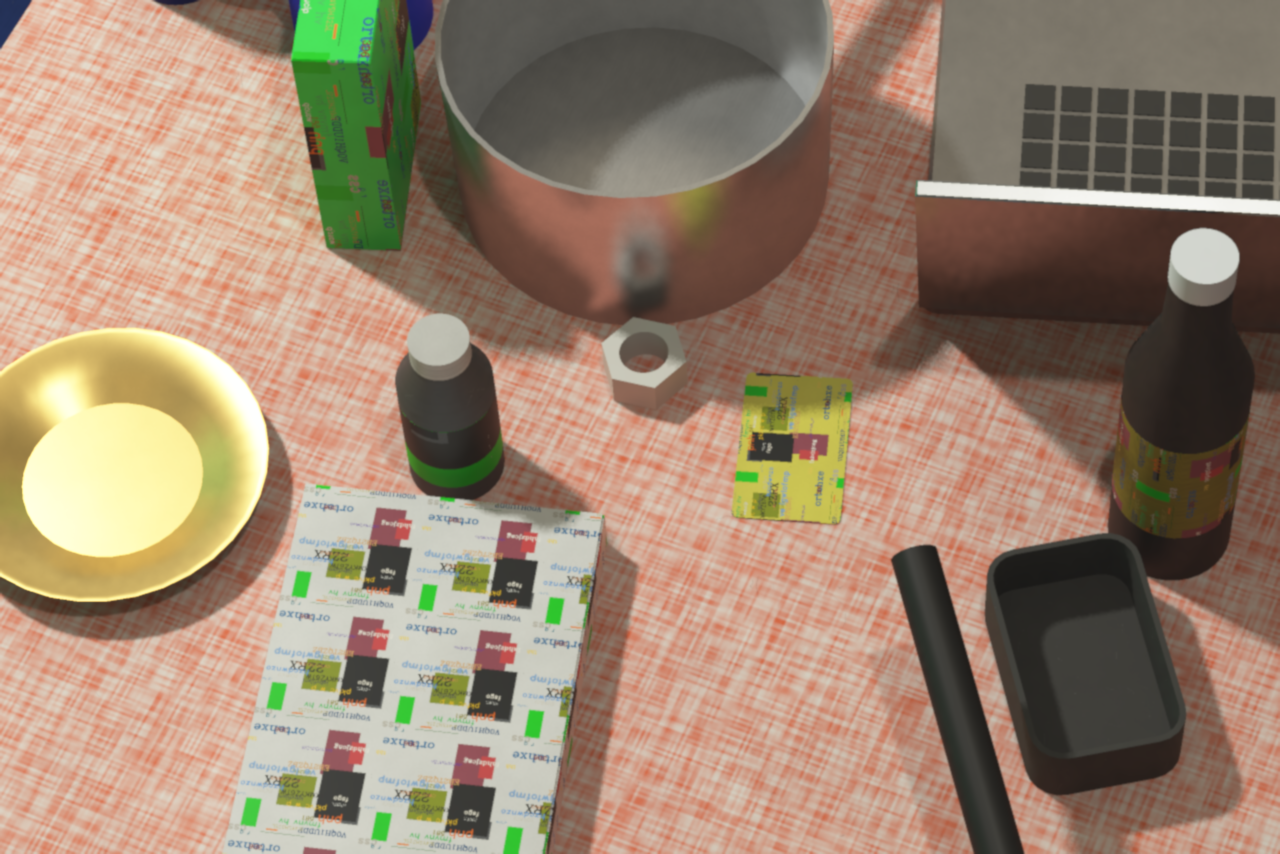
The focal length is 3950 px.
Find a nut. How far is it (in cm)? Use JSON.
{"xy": [642, 343], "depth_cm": 200.1}
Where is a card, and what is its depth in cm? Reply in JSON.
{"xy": [792, 448], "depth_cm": 197.4}
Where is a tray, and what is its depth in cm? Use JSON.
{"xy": [1084, 664], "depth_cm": 189.7}
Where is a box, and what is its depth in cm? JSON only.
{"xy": [358, 116], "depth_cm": 195.5}
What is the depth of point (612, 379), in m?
1.98
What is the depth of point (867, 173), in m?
2.06
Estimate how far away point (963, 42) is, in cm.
209.4
